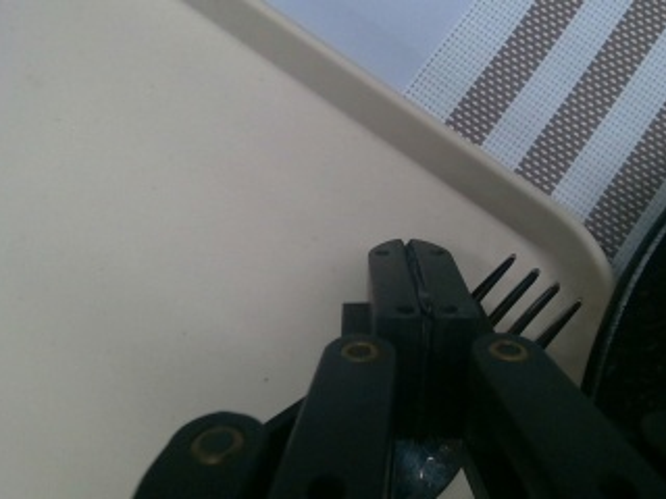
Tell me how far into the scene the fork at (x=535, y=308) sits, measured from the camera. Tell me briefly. About 11.0 cm from the camera.
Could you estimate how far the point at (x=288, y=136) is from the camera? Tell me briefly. The point at (x=288, y=136) sits about 12.1 cm away.
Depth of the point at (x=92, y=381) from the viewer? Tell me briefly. Close to 11.8 cm.
